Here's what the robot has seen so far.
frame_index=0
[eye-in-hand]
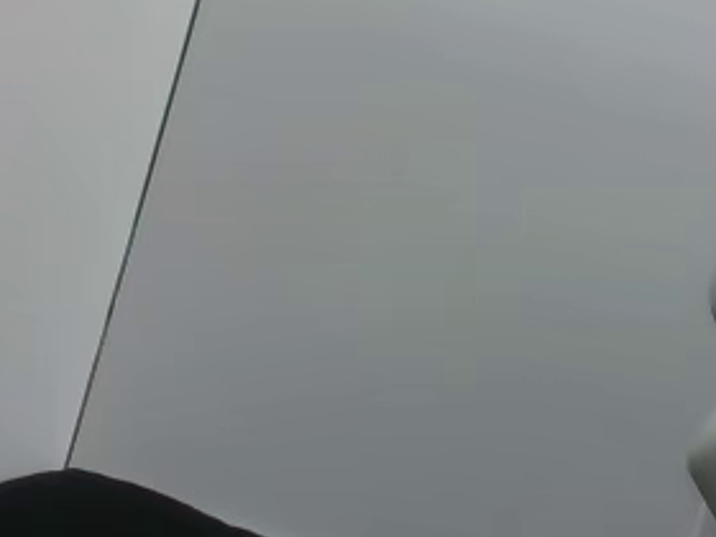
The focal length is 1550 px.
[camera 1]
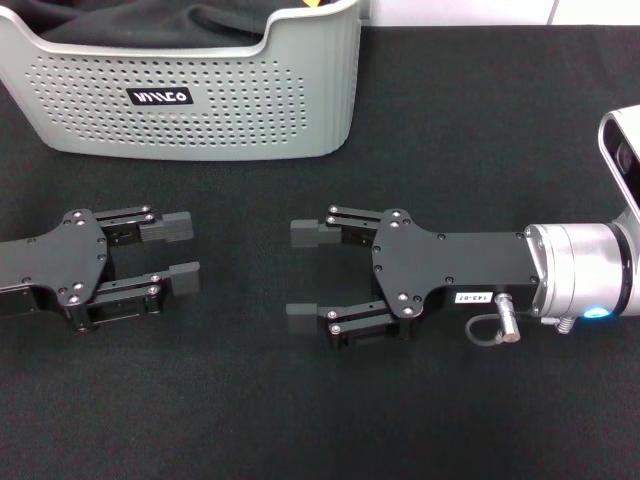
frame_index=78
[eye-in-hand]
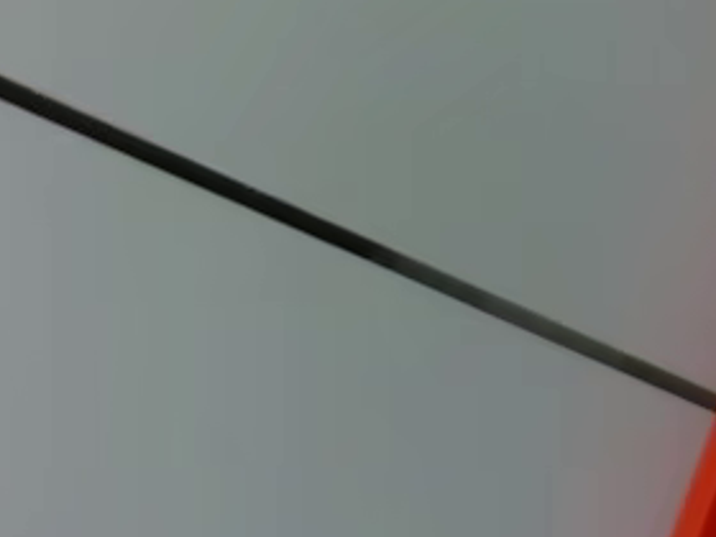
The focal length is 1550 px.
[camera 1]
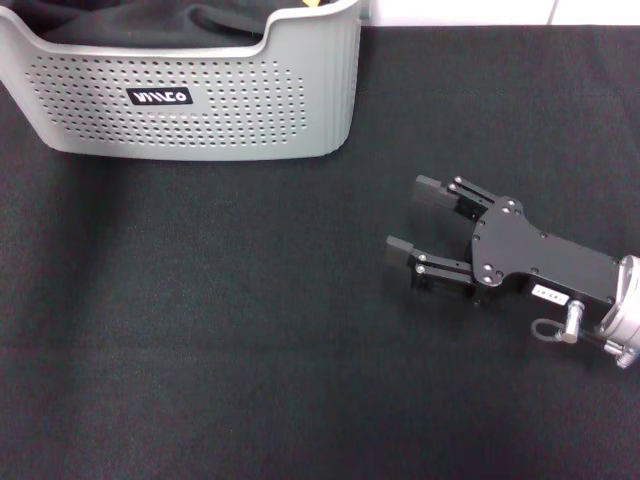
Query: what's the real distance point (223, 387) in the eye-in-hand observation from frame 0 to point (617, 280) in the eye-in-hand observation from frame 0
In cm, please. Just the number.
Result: 25.8
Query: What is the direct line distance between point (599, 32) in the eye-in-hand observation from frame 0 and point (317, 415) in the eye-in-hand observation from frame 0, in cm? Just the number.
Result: 29.5
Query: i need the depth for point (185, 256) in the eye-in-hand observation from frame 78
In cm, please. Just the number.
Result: 27.0
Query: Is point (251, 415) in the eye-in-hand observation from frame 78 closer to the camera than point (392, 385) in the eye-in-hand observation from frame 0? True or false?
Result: true
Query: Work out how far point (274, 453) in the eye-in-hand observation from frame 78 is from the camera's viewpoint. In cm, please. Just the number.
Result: 27.7
